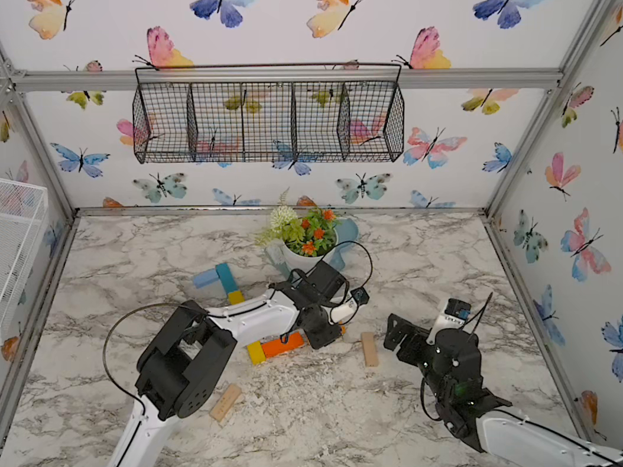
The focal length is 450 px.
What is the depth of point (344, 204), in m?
1.273
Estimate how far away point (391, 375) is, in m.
0.935
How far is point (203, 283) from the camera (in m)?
1.081
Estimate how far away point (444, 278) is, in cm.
109.8
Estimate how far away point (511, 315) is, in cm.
102.8
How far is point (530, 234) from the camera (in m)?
1.115
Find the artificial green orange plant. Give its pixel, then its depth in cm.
(314, 233), 98.4 cm
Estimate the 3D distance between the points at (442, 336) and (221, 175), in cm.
71.3
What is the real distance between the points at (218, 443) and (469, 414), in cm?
45.6
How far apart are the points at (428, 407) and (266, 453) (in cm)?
33.5
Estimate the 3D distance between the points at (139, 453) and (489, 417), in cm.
48.3
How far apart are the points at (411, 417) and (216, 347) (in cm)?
52.4
